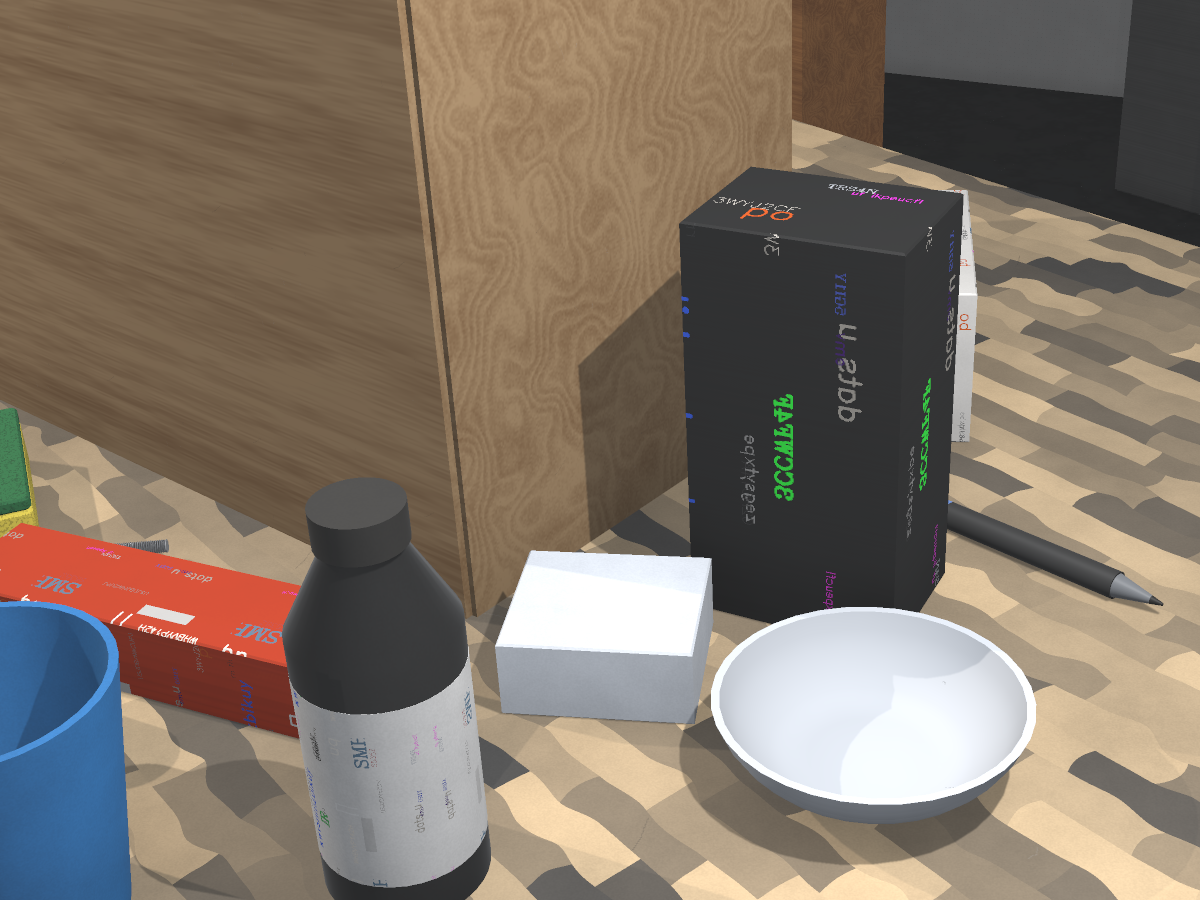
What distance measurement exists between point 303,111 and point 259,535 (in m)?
0.213

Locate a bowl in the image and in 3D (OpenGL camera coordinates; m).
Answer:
(873,713), at (0.099, -0.096, -0.621)

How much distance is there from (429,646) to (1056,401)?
16.94 inches

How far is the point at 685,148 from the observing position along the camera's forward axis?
71.5 cm

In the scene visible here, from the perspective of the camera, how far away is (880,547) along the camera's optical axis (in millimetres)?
637

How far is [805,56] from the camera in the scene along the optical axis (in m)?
2.294

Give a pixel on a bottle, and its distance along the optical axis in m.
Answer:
(385, 705), 0.506 m

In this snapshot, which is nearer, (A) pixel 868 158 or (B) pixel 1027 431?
(B) pixel 1027 431

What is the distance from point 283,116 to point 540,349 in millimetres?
133

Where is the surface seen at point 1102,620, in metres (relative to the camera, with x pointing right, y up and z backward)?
(0.197, -0.067, -0.670)

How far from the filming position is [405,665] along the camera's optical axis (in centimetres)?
50.3

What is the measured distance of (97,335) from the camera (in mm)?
800

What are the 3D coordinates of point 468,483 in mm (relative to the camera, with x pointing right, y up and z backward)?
(-51, -13, -668)

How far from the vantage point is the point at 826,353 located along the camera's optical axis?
610mm

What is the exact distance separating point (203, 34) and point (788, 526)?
0.956 feet

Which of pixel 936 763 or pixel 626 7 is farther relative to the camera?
pixel 626 7

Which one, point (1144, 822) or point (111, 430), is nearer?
point (1144, 822)

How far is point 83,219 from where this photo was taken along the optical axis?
30.16 inches

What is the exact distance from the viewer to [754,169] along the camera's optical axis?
2.156 ft
